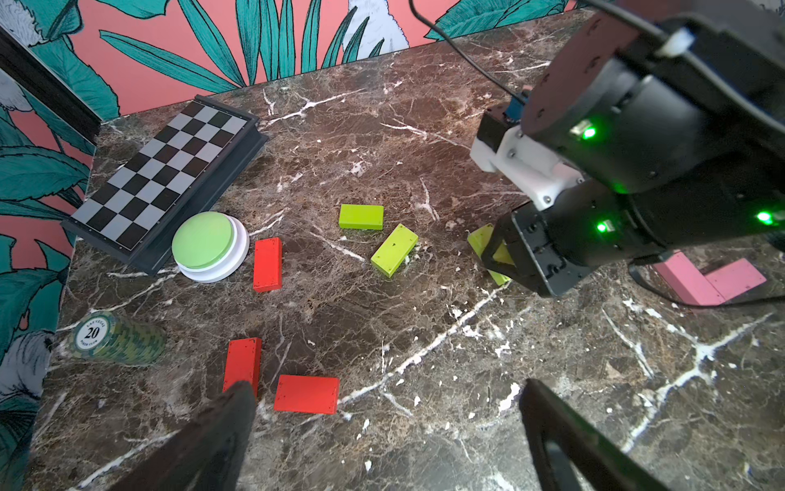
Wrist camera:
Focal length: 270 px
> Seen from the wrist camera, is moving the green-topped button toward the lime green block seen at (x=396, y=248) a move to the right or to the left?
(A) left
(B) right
B
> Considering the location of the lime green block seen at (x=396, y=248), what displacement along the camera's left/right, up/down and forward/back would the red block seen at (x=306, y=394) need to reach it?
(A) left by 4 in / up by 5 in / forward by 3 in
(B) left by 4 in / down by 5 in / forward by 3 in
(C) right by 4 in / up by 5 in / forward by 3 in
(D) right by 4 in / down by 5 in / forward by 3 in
C
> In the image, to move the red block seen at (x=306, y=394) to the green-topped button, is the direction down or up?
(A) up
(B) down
A
